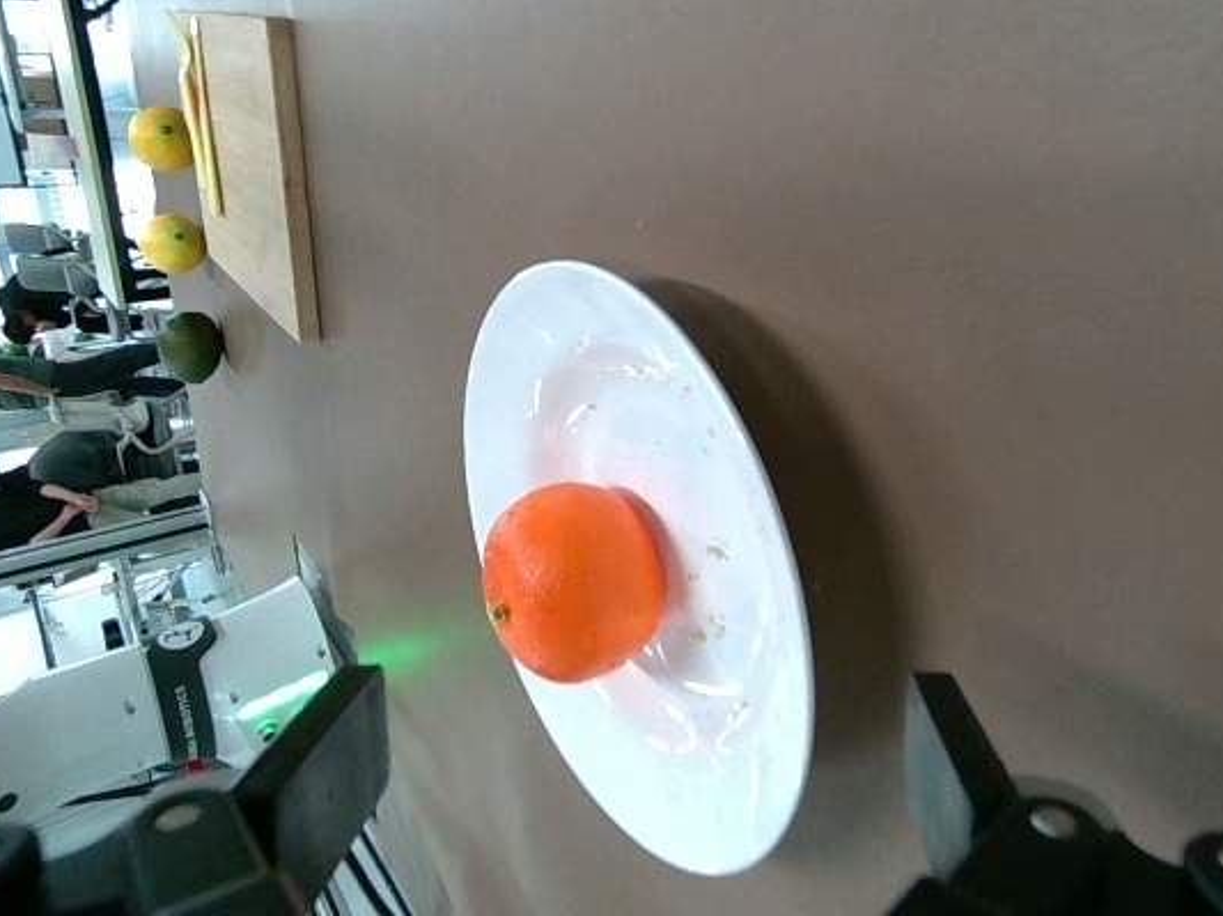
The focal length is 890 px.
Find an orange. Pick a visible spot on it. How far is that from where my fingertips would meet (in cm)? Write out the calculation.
Where the fingertips would meet: pixel (654, 692), depth ≈ 16.4 cm
Orange: pixel (572, 561), depth ≈ 31.6 cm
Forward = object depth - fingertip depth = 31.6 - 16.4 = 15.2 cm
Right of the fingertips ≈ -3.9 cm
Down from the fingertips ≈ 0.9 cm
Total distance = √(forward² + right² + down²) = √(15.2² + (-3.9)² + 0.9²) = 15.7 cm
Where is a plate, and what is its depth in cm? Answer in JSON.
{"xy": [689, 742], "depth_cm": 33.0}
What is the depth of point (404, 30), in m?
0.464
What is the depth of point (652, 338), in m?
0.289
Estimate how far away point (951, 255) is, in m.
0.225
